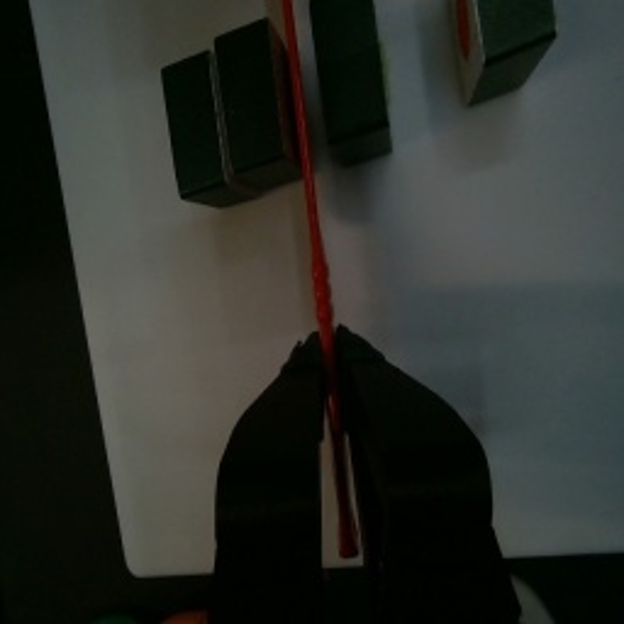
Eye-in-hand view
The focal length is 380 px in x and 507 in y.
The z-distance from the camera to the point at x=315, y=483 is 0.07m.
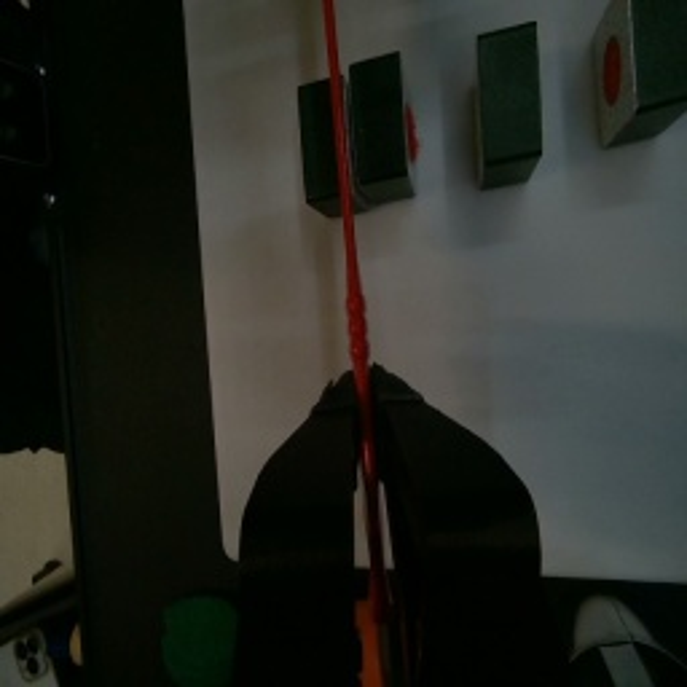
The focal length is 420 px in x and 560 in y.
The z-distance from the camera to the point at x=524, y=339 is 0.19m.
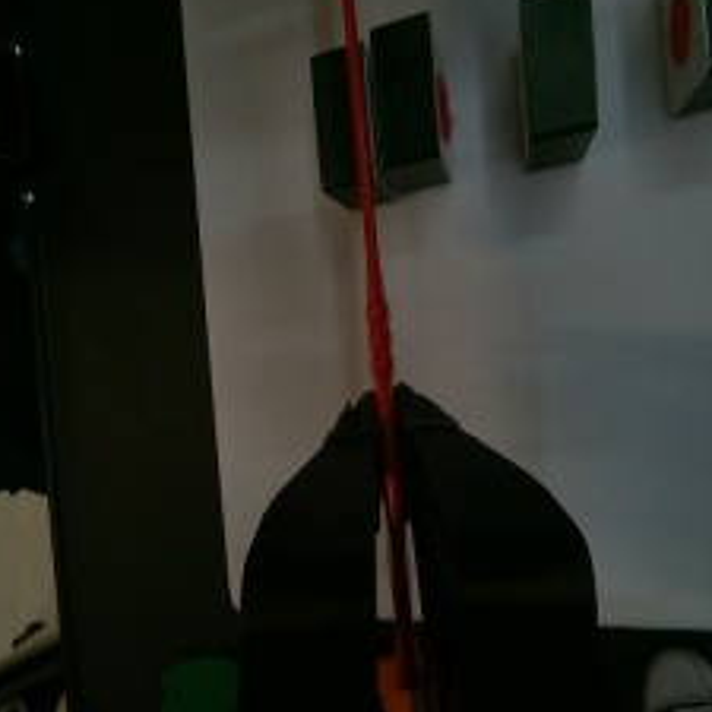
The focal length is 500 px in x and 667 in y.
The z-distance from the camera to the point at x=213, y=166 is 0.23m.
